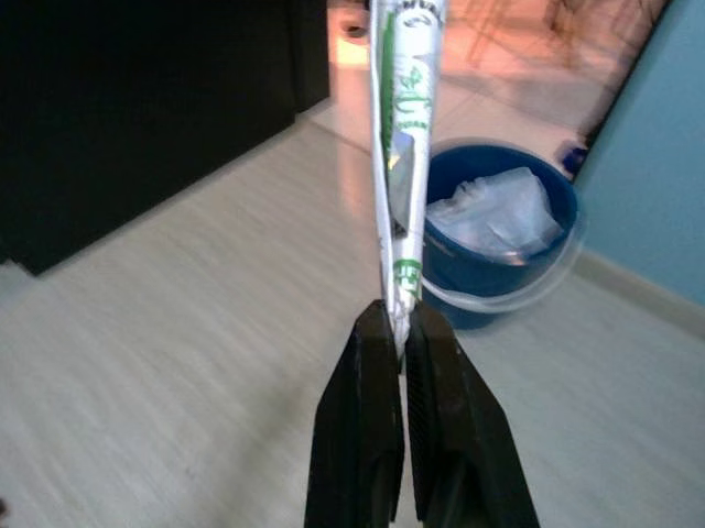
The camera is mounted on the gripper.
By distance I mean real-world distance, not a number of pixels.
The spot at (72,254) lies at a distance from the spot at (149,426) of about 48.1 cm.
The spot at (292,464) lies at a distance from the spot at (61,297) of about 63.6 cm.
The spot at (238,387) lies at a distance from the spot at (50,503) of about 34.0 cm.
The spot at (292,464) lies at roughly 78.0 cm from the camera.
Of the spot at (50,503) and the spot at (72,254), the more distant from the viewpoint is the spot at (72,254).
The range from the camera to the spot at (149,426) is 82.5 cm.
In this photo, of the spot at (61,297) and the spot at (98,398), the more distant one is the spot at (61,297).
